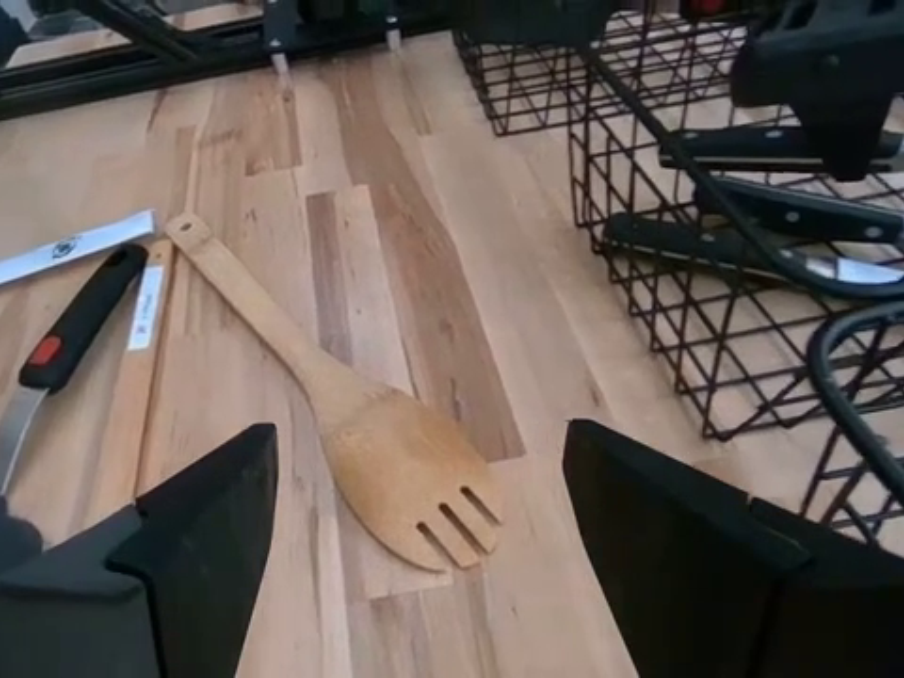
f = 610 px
For alignment with the black-handled knife at (x=795, y=213), how should the TCP move across and up or down in its own frame? Answer: right by 8 in; up by 0 in
how far from the pale slotted wooden spatula at (x=409, y=469) are the gripper tips right now Answer: around 7 in
How far ahead of your fingertips is the black-handled knife at (x=795, y=213), counting only the way the gripper faces? Answer: around 9 in
